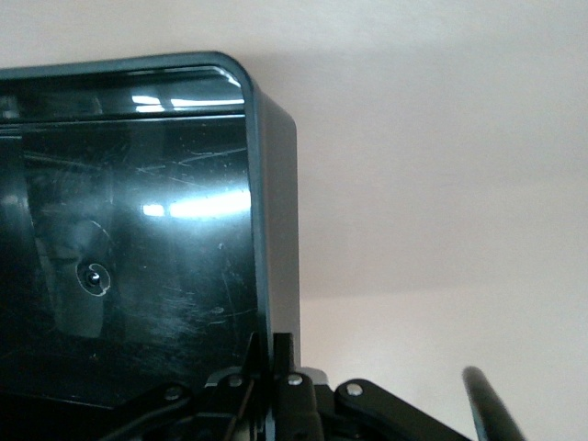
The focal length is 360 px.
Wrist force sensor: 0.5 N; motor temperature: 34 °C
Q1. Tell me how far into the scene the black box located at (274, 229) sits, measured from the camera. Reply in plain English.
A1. The z-distance from the camera to the black box located at (274, 229) is 5.3 in.

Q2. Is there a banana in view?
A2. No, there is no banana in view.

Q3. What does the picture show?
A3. A glossy, scratched black box-like object with rounded corners sits on a pale surface, with black gripper parts at the bottom edge.

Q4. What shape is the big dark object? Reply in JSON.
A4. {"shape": "rectangular with rounded corners"}

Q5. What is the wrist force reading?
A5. The wrist force sensor reads 0.5 N.

